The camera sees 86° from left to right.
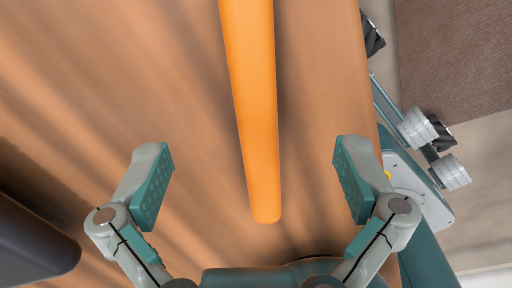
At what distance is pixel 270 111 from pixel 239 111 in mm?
15

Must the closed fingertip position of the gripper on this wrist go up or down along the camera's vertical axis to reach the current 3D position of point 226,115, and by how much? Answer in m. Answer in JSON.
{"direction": "up", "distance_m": 0.019}

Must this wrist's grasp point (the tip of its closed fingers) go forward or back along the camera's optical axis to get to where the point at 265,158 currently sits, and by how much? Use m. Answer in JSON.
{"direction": "forward", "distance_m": 0.035}

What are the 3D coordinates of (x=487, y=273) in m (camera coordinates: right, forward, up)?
(1.412, 1.681, -0.790)

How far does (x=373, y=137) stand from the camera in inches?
6.74

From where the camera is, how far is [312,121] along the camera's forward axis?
16.2cm

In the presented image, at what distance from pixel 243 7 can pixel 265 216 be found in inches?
5.28

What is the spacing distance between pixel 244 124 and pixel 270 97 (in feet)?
0.065

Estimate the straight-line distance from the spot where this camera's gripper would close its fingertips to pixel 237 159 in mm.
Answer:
61

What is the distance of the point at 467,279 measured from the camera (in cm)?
169.8

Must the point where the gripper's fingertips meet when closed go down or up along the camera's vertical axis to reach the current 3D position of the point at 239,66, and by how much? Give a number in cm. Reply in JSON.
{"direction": "up", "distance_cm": 3.7}

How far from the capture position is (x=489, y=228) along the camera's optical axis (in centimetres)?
161.1

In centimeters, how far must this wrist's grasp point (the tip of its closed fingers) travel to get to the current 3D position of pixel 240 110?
2.6

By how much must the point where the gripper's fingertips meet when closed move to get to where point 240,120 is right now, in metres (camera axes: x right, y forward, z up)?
(-0.006, 0.021, 0.015)

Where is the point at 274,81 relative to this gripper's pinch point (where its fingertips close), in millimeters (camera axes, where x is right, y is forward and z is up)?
(10, 9, 32)

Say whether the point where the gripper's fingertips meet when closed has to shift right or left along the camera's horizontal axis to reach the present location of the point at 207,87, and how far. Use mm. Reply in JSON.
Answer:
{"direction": "left", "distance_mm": 24}

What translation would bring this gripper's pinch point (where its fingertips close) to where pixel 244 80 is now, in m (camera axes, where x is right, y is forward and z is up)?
(-0.004, 0.004, 0.032)

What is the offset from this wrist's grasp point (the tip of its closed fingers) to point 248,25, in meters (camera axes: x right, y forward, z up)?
(-0.001, -0.011, 0.050)

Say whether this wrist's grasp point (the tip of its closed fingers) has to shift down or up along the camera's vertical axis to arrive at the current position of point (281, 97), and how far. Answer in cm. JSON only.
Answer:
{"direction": "up", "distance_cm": 2.8}

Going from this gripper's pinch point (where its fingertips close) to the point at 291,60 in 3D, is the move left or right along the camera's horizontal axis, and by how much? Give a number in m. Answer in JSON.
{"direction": "right", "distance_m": 0.019}
